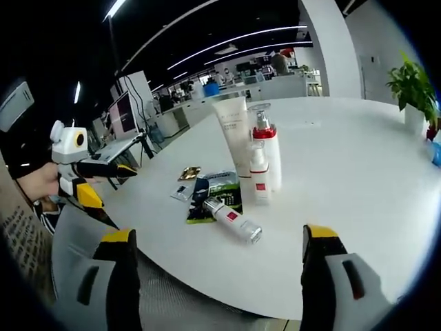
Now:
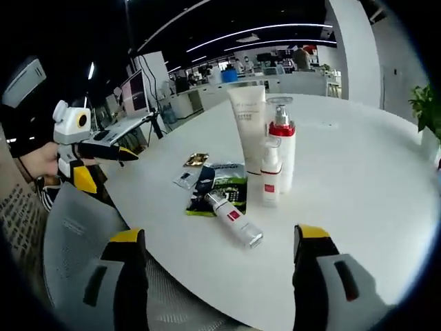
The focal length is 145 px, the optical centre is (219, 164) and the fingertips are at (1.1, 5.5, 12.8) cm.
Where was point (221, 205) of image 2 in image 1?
[218, 210]
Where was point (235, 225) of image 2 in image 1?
[234, 224]
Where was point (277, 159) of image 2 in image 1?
[263, 159]
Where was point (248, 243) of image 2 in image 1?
[249, 238]
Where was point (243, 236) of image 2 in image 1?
[243, 233]
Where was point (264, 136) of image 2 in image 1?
[249, 141]
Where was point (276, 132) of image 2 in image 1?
[259, 135]
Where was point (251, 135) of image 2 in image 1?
[237, 142]
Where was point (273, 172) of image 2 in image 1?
[261, 171]
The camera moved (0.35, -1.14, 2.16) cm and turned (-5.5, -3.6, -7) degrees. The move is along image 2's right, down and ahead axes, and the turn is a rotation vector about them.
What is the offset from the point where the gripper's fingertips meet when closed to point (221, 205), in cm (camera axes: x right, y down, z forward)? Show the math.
In image 1: (218, 210)
Lens distortion: small
Corrected for the turn = (218, 210) rotated by (5.5, 3.6, 7) degrees = (222, 195)
Shift in y = 195 - 205 = -10 px
Pixels from centre = 195 - 164 = 31 px
Depth = (focal length × move down - pixels from centre × move ahead) / shift = (145 × (-1.14) - 31 × 2.16) / (-10) = (-165.3 - 66.96) / (-10) = -232.26 / (-10) = 23.2 cm
Right of the camera = (x - centre x) × depth / focal length = (221 - 219) × 23.2 / 145 = 0.3 cm
Down from the camera = (y - centre y) × depth / focal length = (205 - 164) × 23.2 / 145 = 6.6 cm
From the fingertips = (right, down, depth) - fingertips = (0.3, 6.6, 23.2) - (1.1, 5.5, 12.8) = (-0.8, 1.1, 10.4) cm
Would the fingertips close on that exact spot? no
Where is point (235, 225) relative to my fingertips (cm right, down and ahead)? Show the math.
In image 1: (234, 224)
Lens distortion: small
Corrected for the turn = (234, 224) rotated by (5.5, 3.6, 7) degrees = (236, 211)
Shift in y = 211 - 225 = -14 px
Pixels from centre = 211 - 164 = 47 px
Depth = (focal length × move down - pixels from centre × move ahead) / shift = (145 × (-1.14) - 47 × 2.16) / (-14) = (-165.3 - 101.52) / (-14) = -266.82 / (-14) = 19.1 cm
Right of the camera ≈ 2.2 cm
Down from the camera ≈ 8.5 cm
From the fingertips = (right, down, depth) - fingertips = (2.2, 8.5, 19.1) - (1.1, 5.5, 12.8) = (1.1, 3.0, 6.3) cm
Would the fingertips close on that exact spot? no
